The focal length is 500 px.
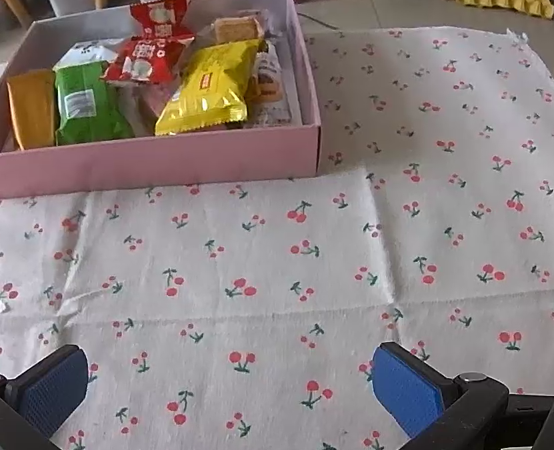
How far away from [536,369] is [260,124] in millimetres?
234

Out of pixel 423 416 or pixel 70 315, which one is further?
pixel 70 315

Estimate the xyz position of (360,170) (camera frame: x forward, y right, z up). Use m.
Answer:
(0.341, 0.058, 0.038)

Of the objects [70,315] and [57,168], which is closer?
[70,315]

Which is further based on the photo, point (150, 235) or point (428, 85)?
point (428, 85)

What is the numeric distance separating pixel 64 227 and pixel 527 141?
0.345m

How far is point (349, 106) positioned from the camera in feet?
1.265

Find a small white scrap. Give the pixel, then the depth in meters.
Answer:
(3,307), 0.278 meters

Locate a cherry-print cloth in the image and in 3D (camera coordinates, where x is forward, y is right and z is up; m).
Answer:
(429,237), at (0.303, 0.096, -0.008)

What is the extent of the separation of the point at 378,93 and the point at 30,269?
29.7 centimetres

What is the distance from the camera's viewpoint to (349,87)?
401mm

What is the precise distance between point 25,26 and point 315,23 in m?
0.793

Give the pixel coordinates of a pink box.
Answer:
(149, 169)

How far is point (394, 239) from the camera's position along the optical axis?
0.304 metres

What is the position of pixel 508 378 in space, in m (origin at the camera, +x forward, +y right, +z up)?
(0.242, 0.128, -0.082)

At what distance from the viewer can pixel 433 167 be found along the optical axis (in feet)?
1.119

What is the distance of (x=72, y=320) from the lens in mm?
273

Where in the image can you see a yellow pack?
(213,89)

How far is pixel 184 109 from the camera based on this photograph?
31.6 cm

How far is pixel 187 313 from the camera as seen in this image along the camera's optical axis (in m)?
0.277

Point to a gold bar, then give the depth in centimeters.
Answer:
(31,107), 34.4 centimeters

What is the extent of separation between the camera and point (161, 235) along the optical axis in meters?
0.314

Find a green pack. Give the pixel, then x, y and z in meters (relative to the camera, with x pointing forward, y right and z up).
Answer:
[83,103], at (0.323, -0.135, 0.086)
